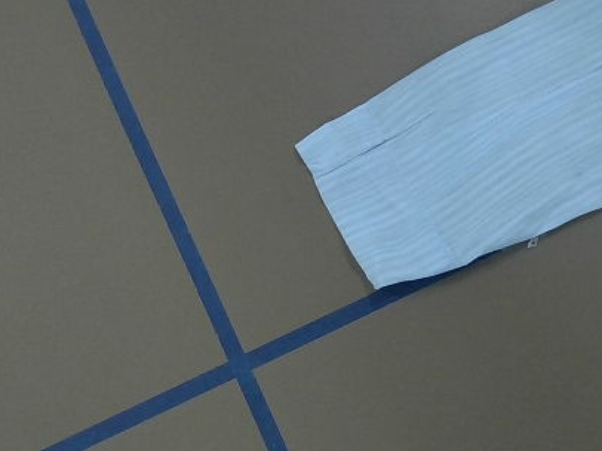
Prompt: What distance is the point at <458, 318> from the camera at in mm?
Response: 391

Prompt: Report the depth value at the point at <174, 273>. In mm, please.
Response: 399

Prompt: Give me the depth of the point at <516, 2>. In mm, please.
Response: 421

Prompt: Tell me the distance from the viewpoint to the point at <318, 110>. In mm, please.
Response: 413

